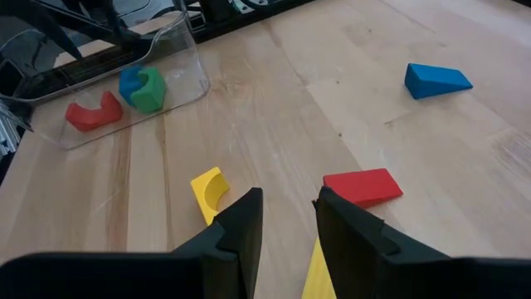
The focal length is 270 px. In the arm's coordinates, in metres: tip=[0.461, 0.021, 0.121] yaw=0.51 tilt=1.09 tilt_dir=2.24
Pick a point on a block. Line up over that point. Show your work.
Block: pixel (318, 270)
Going straight down, the gripper lands at: (329, 279)
Error right in the image: about -0.007 m
Error up in the image: about 0.003 m
Image right, in the arm's axes = (cos(yaw), sin(yaw)) = (cos(0.51), sin(0.51)) = (0.873, 0.488)
Image up, in the arm's axes = (-sin(yaw), cos(yaw)) = (-0.488, 0.873)
Move = error right * image right + error up * image up = -0.007 * (0.873, 0.488) + 0.003 * (-0.488, 0.873) = (-0.008, -0.001) m
Goal = tip + move = (0.461, 0.021) + (-0.008, -0.001) = (0.453, 0.020) m
Distance to move = sqrt((-0.008)^2 + (-0.001)^2) = 0.008 m
Lined up already (within 0.02 m)? 0.008 < 0.02, so yes
